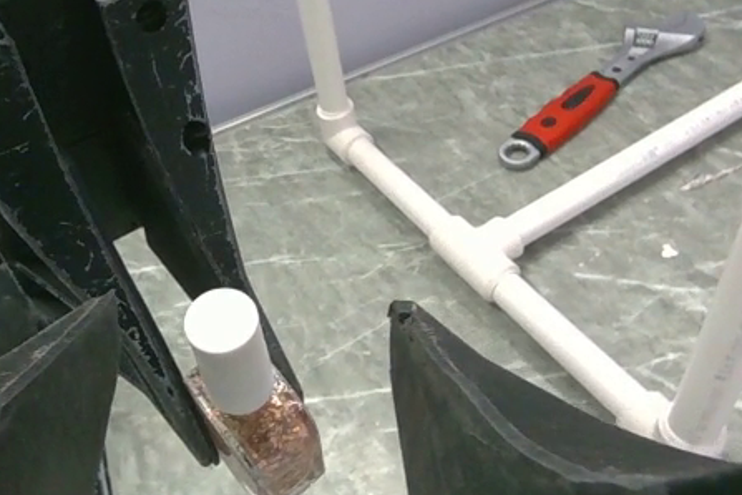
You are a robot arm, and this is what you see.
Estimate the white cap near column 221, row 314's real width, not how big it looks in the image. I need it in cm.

It measures about 1.5 centimetres.

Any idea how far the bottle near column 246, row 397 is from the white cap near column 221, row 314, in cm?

2.4 centimetres

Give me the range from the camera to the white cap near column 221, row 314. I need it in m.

Depth: 0.151 metres.

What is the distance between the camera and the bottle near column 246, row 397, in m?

About 0.162 metres from the camera.

